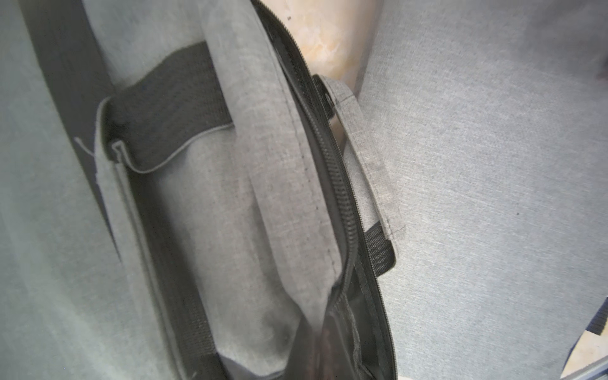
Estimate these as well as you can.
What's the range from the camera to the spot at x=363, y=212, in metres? 0.156 m.
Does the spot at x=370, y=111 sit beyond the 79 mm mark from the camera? Yes.
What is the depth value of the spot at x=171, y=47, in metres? 0.087 m.
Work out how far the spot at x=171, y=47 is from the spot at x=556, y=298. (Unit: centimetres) 31.8 cm.
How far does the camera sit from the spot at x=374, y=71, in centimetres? 14.8 cm.
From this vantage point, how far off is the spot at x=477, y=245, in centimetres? 16.7 cm.
